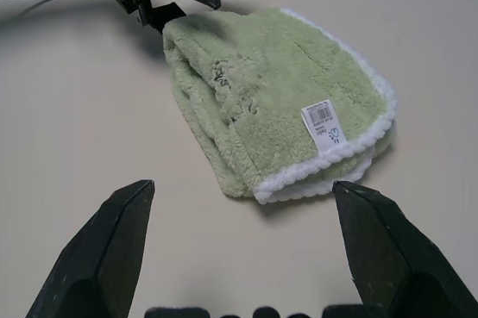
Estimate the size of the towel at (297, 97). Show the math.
Physical size ≈ 14.6 cm
Edge pixels: (185, 116), (387, 82)
Size in pixels = √((387 − 185)² + (116 − 82)²) = 205 px
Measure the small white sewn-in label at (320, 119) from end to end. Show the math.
Physical size ≈ 3.0 cm
Edge pixels: (314, 104), (331, 147)
Size in pixels = √((331 − 314)² + (147 − 104)²) = 46 px
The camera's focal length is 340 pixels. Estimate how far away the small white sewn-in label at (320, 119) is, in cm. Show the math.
Depth = focal length × physical size / size in pixels = 340 × 3.0 / 46 = 22.2 cm
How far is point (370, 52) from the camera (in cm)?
33.2
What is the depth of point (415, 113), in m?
0.283
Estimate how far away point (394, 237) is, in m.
0.083
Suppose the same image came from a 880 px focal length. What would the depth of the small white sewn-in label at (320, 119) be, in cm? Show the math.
Depth = focal length × physical size / size in pixels = 880 × 3.0 / 46 = 57.4 cm
